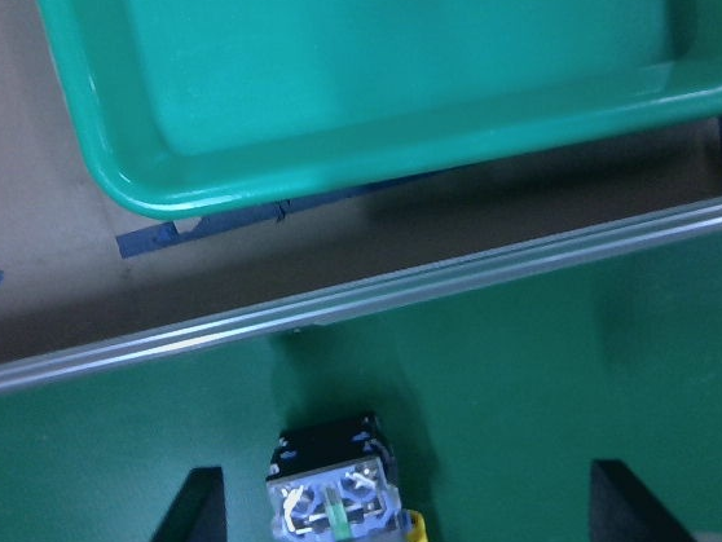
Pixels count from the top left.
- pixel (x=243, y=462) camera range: 19.5 cm
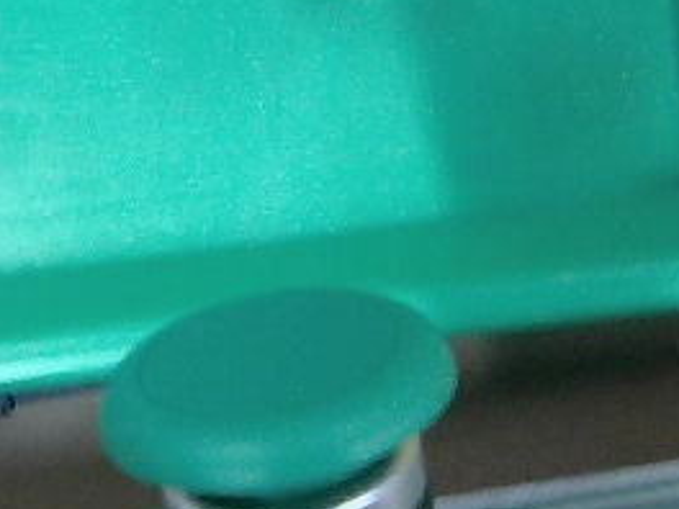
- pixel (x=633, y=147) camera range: 26.8 cm
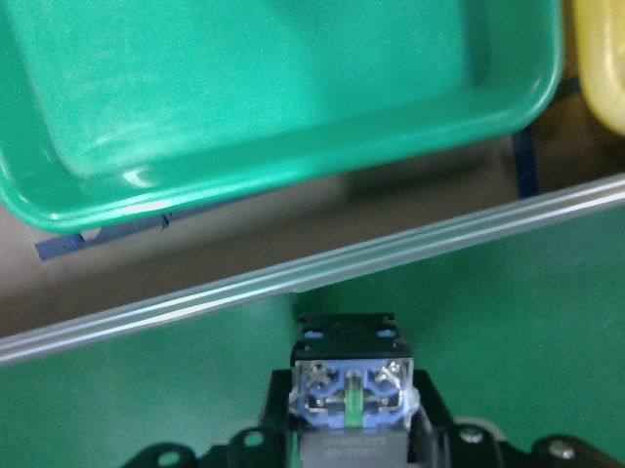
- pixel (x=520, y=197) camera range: 23.1 cm
